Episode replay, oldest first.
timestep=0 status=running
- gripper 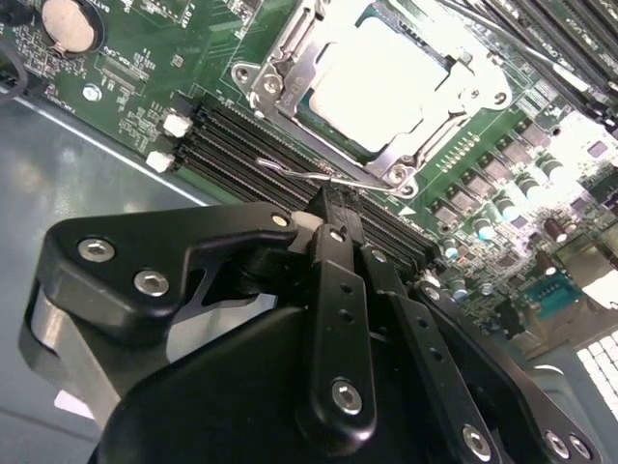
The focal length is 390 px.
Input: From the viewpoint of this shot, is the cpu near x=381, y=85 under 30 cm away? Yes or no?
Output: Yes.
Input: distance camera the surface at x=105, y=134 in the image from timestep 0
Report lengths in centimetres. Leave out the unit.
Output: 18.3
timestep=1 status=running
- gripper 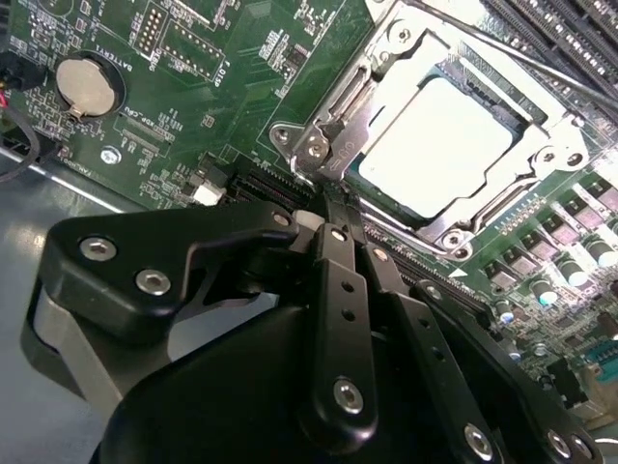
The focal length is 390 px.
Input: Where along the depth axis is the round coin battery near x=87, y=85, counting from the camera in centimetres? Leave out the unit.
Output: 13.1
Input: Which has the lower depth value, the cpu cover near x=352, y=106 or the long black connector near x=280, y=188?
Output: cpu cover
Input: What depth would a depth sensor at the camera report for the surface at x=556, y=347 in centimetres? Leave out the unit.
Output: 20.3
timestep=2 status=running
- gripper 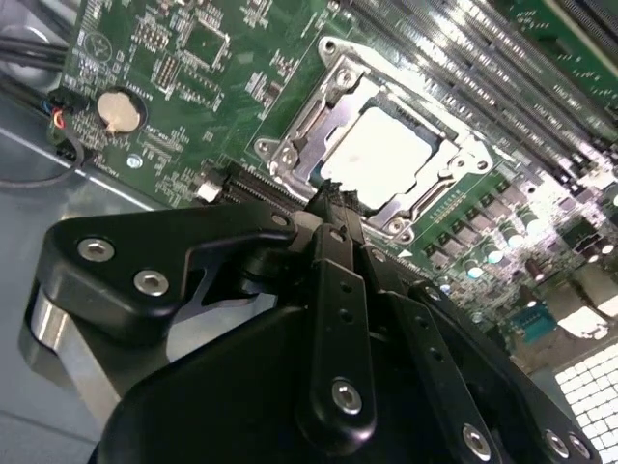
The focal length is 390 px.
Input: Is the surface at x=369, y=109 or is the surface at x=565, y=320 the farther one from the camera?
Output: surface at x=565, y=320
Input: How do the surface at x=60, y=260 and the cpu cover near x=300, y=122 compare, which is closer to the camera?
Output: surface at x=60, y=260
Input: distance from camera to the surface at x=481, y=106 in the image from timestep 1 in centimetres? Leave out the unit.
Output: 12.5
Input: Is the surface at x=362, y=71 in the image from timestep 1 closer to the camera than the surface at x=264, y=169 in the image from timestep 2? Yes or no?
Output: Yes.
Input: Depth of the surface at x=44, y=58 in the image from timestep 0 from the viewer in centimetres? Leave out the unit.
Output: 16.4
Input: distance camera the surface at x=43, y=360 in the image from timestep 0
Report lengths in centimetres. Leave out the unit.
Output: 7.6
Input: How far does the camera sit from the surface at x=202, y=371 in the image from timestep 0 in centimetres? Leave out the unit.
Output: 6.3
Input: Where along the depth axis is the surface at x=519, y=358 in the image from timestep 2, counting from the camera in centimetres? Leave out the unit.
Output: 24.2
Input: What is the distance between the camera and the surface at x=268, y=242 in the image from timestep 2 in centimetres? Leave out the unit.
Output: 10.6
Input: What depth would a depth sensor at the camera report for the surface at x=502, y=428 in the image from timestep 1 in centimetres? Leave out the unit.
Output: 8.5
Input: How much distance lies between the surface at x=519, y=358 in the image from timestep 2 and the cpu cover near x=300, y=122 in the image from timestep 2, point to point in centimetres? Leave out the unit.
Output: 20.1
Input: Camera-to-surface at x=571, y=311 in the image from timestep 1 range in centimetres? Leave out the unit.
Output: 18.7
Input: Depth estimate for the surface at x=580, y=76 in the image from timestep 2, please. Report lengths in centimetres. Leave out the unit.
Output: 16.2
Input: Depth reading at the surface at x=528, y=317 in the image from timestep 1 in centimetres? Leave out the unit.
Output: 19.0
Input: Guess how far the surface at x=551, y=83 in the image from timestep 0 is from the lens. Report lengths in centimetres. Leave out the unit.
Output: 15.5
